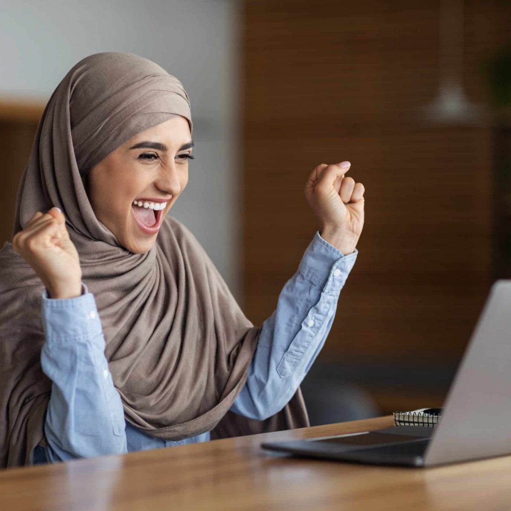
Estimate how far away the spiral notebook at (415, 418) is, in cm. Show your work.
Opposite edges: (393, 417), (441, 415)
Physical size ≈ 5.6 cm
Apparent size = √((441 − 393)² + (417 − 415)²) = 48 px
Focal length ≈ 1950 px
Distance from the camera = focal length × physical size ÷ apparent size = 1950 × 5.6 ÷ 48 = 227.5 cm
